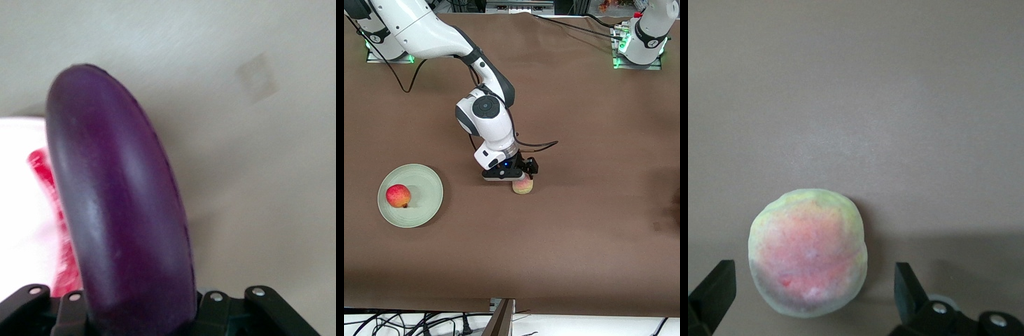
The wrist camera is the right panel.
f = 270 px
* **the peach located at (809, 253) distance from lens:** 0.139 metres.
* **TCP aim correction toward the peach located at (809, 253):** 0.003 metres to the left, then 0.019 metres up.
